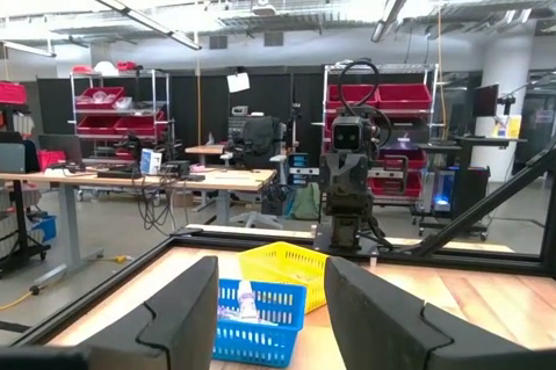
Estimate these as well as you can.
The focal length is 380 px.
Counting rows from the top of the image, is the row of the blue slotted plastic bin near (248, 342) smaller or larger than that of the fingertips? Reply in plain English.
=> The row number is larger for the blue slotted plastic bin near (248, 342).
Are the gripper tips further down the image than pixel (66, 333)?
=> No.
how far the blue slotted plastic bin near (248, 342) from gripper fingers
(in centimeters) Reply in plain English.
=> The separation between the fingertips and the blue slotted plastic bin near (248, 342) measures 32.3 centimeters.
